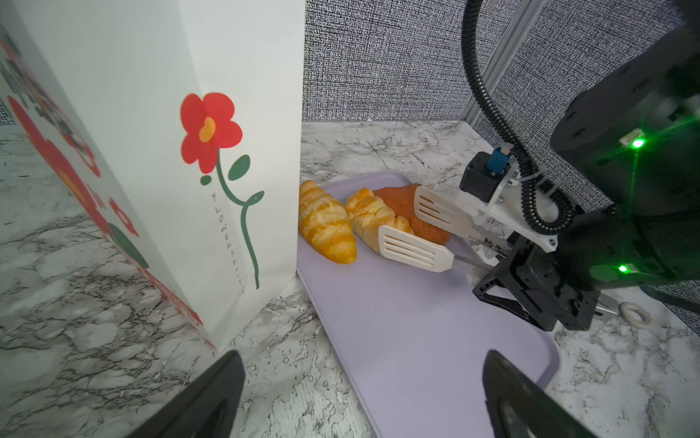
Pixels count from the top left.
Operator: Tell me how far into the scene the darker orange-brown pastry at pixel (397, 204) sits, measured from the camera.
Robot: 38.4 cm
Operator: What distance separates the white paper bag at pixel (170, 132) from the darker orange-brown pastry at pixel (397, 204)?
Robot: 31.2 cm
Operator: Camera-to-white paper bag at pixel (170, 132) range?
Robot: 10.7 cm
